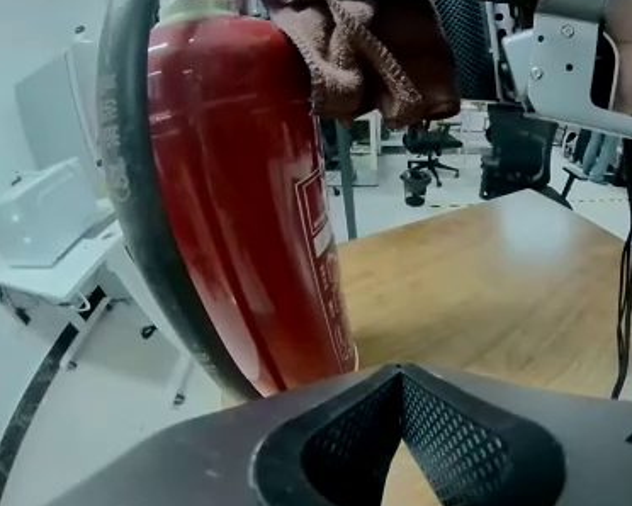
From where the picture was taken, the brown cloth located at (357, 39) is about 0.102 m away.
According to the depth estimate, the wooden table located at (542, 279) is 0.388 m from the camera.
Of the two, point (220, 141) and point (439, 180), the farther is point (439, 180).
